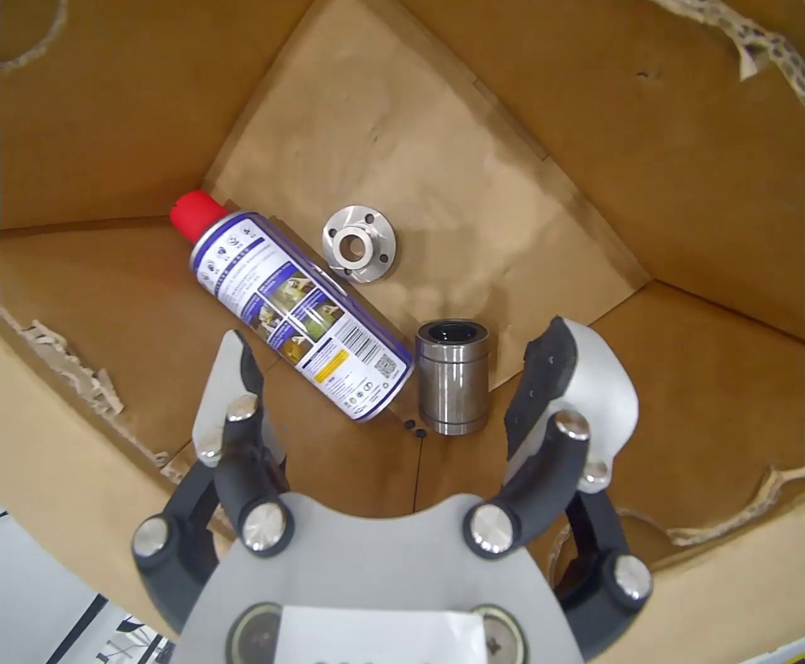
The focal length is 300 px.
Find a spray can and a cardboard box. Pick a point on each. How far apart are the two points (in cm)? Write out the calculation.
Spray can: at (241, 259), depth ≈ 18.4 cm
Cardboard box: at (538, 178), depth ≈ 19.2 cm
Gap across the image ≈ 19.8 cm
Depth gap = 19.2 - 18.4 = 0.8 cm
Total distance = sqrt(gap across the image^2 + depth gap^2) = sqrt(19.8^2 + 0.8^2) = 19.8 cm
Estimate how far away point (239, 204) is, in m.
0.23
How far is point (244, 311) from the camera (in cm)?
19.3
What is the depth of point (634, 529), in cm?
10.8
